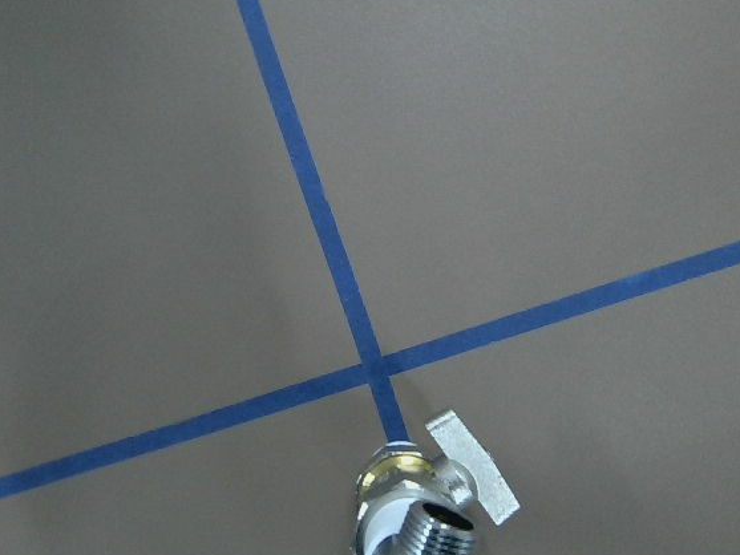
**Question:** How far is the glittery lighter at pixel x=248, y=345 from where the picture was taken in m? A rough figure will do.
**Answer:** No glittery lighter in view.

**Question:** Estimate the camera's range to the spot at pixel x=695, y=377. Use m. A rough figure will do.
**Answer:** 0.28

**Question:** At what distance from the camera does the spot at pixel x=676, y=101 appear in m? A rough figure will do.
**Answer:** 0.28

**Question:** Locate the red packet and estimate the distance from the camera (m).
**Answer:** Not in frame.

